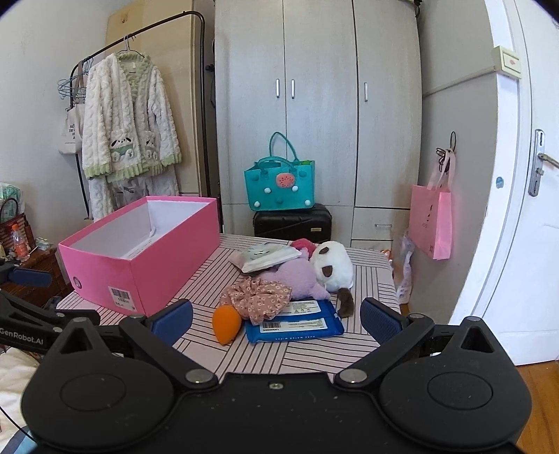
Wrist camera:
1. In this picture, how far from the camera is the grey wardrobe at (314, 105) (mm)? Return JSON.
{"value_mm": 1105}
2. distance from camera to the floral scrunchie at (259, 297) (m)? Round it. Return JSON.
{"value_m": 0.34}
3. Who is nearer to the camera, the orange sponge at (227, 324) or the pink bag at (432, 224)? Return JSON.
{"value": "orange sponge"}
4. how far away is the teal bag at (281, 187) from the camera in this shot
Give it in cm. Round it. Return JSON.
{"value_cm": 110}
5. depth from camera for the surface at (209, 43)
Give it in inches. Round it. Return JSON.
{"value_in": 46}
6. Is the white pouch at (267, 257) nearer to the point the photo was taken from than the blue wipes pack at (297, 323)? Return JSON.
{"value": false}
